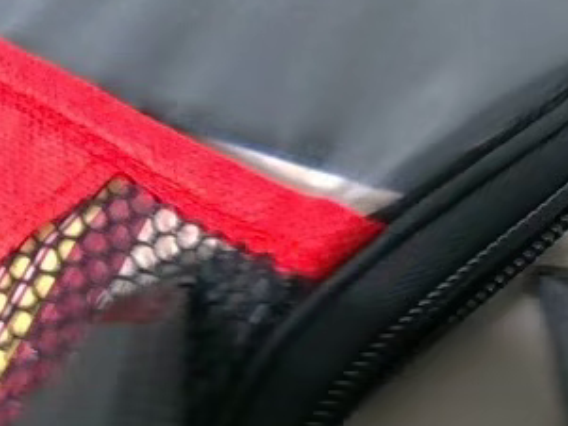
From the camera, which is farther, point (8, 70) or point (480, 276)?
point (8, 70)

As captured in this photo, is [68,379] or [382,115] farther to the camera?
[382,115]

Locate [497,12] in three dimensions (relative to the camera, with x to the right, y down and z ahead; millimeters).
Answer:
(30, -28, 105)

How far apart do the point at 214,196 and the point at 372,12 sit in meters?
0.038

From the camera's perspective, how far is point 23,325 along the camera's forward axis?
106 mm

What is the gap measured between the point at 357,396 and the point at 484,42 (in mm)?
51

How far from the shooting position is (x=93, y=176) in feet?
0.376

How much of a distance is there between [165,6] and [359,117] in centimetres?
4.3

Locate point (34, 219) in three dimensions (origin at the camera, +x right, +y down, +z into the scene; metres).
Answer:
(-0.038, 0.001, 0.115)

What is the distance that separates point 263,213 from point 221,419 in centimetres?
2.7

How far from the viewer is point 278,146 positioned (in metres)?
0.109

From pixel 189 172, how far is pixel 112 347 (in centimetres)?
3.1

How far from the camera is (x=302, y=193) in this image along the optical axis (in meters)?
0.099

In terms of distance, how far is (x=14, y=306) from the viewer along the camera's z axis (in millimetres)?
109

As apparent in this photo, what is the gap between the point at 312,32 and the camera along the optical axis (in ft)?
0.379

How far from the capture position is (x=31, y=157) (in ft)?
0.395

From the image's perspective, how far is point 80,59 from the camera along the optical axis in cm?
13.0

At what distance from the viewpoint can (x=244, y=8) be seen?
122 mm

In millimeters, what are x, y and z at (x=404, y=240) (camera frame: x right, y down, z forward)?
(15, 3, 93)

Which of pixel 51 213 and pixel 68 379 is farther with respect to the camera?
pixel 51 213
